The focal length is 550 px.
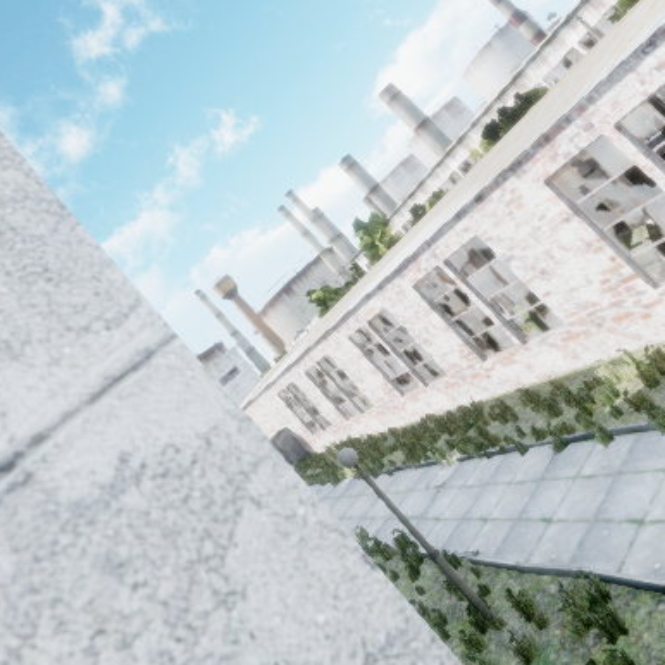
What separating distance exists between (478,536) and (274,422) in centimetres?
2618

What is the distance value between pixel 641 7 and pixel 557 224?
5361mm

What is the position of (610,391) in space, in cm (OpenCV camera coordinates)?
(572, 112, 1199)

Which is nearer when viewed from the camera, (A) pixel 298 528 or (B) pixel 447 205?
(A) pixel 298 528

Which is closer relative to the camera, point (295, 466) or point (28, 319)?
point (28, 319)

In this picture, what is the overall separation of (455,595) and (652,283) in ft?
23.8

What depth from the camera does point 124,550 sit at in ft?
2.82

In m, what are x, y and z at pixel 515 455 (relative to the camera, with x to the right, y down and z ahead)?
(4.23, 2.72, 13.63)

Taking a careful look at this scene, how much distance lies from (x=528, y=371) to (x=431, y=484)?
4159 mm

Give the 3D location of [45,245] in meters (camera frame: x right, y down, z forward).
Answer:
(-0.50, -0.16, 0.93)

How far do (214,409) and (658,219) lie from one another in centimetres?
1581

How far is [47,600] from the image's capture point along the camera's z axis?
812 mm

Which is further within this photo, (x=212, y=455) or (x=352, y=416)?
(x=352, y=416)

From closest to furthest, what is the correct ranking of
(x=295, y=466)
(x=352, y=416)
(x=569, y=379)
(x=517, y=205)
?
(x=517, y=205) → (x=569, y=379) → (x=352, y=416) → (x=295, y=466)

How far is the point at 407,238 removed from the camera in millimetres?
22256

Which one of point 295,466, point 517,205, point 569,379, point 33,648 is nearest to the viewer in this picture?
point 33,648

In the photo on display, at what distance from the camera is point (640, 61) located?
8.79 meters

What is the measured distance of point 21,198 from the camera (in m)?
0.94

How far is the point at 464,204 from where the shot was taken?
13443 millimetres

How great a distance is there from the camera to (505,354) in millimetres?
16357

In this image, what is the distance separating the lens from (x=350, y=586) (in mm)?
954

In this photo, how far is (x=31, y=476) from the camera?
841 millimetres

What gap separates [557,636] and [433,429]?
11.5 meters
